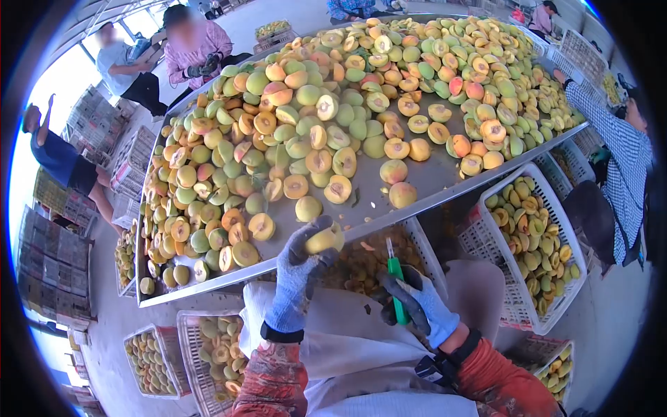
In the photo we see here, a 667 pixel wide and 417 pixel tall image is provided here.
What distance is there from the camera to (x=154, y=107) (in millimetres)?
1572

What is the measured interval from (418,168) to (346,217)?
0.722ft

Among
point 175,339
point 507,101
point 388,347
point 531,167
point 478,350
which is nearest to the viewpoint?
point 478,350

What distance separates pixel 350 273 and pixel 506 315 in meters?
0.637

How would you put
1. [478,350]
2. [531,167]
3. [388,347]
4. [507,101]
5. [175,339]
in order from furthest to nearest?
[175,339], [531,167], [507,101], [388,347], [478,350]

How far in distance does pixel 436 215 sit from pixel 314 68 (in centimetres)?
69.6

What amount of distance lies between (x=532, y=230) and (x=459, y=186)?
0.381 meters

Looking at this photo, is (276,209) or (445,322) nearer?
(445,322)

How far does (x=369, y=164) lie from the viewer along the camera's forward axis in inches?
20.01

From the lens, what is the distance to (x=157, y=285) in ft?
1.709

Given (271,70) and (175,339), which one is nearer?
(271,70)

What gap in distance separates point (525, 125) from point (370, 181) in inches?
21.93

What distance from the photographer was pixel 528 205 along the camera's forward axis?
0.504m

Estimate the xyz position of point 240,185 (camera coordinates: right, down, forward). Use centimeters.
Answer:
(-24.5, -7.4, 50.8)

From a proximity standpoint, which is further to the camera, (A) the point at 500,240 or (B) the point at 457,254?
(B) the point at 457,254

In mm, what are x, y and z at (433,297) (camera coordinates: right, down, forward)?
(138, 119, 264)

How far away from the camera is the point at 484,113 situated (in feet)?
1.358

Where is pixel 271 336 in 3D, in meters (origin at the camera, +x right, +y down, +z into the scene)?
(-0.094, 0.177, 0.262)

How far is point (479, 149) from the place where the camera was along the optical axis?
436 millimetres

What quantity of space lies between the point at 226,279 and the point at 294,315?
0.245m

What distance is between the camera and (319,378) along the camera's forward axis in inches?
13.49

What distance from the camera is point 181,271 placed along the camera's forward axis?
1.631 feet

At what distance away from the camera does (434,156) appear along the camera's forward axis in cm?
48.8
